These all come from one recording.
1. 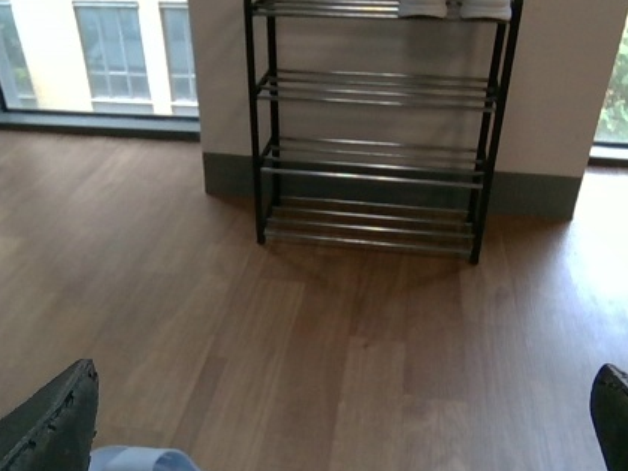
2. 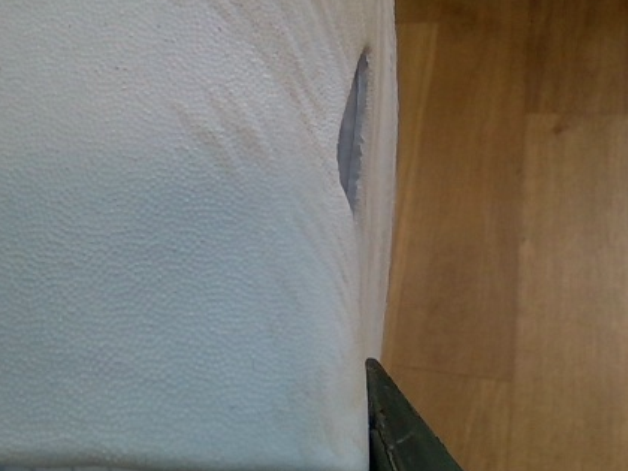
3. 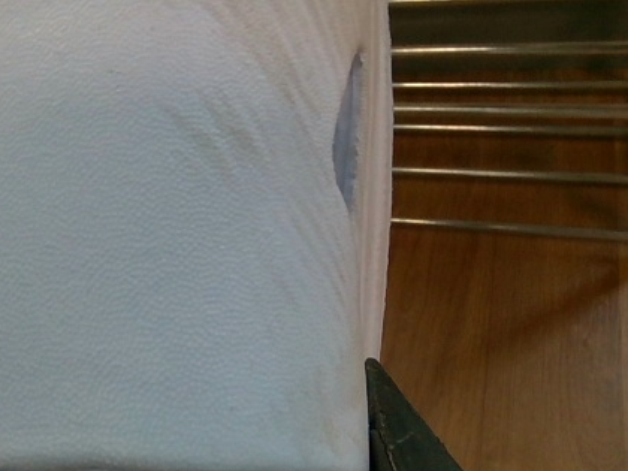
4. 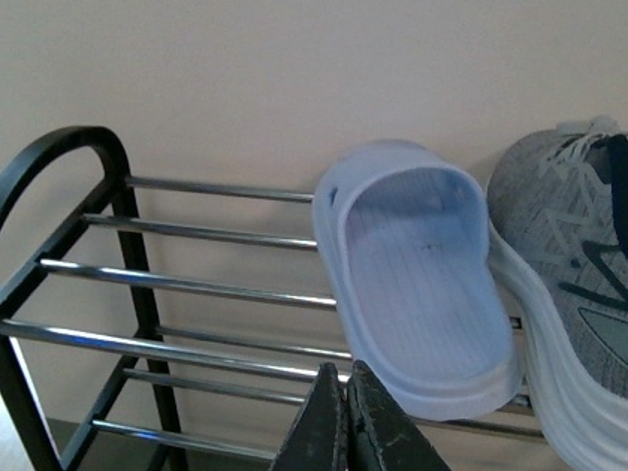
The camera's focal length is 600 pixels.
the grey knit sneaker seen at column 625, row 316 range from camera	23.0 cm
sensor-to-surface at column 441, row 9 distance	40.1 cm
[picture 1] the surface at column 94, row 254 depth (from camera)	117.6 cm
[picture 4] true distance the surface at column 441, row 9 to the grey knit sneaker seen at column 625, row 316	25.2 cm
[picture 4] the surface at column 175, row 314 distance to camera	60.1 cm
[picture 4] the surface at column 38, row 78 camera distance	47.0 cm
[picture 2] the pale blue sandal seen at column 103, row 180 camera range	6.4 cm
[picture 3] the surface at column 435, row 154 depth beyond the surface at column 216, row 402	58.6 cm
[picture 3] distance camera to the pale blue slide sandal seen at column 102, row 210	6.5 cm
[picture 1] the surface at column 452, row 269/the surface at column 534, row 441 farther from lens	the surface at column 452, row 269
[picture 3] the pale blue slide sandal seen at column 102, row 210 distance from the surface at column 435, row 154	61.2 cm
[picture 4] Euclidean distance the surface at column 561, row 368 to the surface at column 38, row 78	43.1 cm
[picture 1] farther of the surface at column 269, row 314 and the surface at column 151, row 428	the surface at column 269, row 314
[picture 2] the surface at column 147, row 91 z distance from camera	6.6 cm
